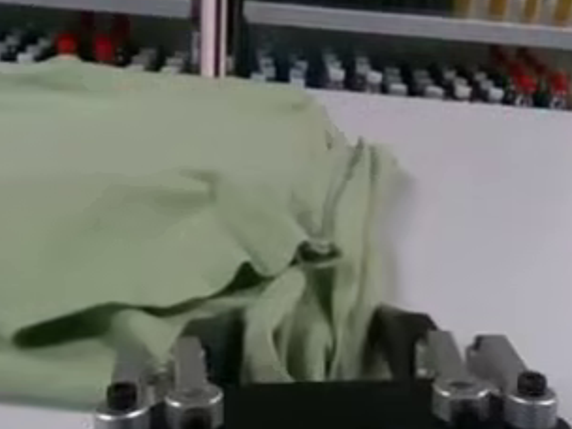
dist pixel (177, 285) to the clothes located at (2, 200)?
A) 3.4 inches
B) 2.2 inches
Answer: A) 3.4 inches
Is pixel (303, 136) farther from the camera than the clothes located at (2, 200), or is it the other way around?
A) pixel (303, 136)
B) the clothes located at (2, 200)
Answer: A) pixel (303, 136)
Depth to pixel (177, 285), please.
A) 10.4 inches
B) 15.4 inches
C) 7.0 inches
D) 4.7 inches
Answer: A) 10.4 inches
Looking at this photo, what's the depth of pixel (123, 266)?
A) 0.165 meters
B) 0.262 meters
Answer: B) 0.262 meters
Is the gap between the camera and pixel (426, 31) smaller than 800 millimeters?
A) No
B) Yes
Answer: A) No
